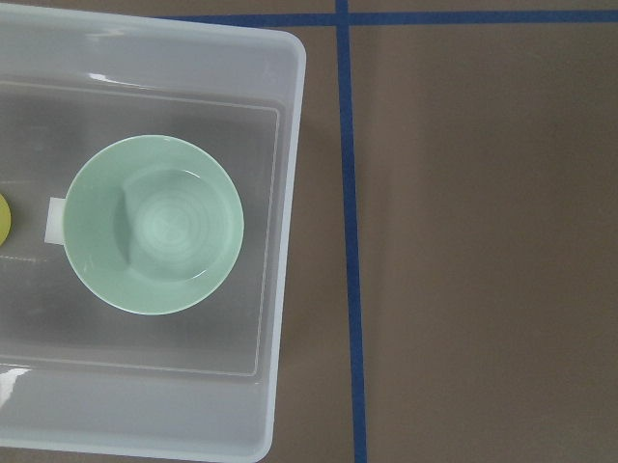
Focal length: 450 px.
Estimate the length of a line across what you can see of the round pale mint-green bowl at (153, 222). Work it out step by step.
True span ≈ 12.0 cm
Opposite edges: (153, 135), (153, 313)
Span in pixels = 313 - 135 = 178 px
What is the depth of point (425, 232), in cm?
35.4
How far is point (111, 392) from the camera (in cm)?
32.2
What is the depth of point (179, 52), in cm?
27.9
